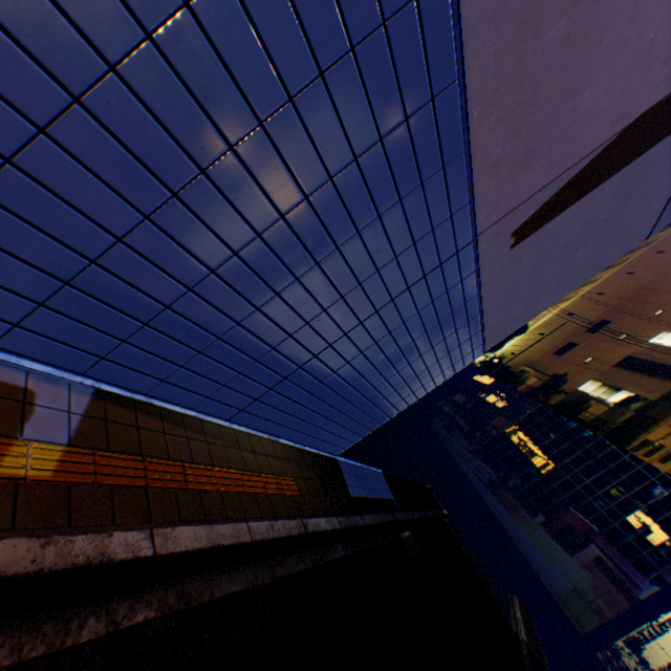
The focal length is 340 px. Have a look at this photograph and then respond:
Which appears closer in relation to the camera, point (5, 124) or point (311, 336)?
point (5, 124)

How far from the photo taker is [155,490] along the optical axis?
3227mm

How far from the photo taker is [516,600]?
70.3ft

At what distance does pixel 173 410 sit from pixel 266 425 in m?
1.86

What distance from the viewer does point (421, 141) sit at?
319 cm

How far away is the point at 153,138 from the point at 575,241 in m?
6.94

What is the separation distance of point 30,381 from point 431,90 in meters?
4.22

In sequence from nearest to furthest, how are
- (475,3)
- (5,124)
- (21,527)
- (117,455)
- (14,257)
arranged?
(5,124)
(21,527)
(14,257)
(475,3)
(117,455)

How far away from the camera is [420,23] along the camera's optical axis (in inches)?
97.7

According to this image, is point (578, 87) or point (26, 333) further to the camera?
point (578, 87)

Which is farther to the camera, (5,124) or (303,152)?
(303,152)

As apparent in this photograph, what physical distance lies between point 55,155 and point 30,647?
9.78 ft

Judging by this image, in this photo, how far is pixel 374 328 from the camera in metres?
5.14

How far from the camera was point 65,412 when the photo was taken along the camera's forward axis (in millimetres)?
2932

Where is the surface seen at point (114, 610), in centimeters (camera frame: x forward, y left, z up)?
(250, 164, -205)

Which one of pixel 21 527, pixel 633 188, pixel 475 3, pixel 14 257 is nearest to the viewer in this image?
pixel 21 527

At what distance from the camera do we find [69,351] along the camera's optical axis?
10.0ft

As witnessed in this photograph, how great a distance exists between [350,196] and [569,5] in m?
2.46

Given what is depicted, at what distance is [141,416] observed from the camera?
3.66 meters

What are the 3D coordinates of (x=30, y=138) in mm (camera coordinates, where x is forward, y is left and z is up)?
(1970, 1788, 1154)

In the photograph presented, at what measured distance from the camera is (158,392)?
3.97 m

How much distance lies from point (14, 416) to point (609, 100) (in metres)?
6.81

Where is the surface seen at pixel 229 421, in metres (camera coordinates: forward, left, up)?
(5.16, 1.64, -1.33)
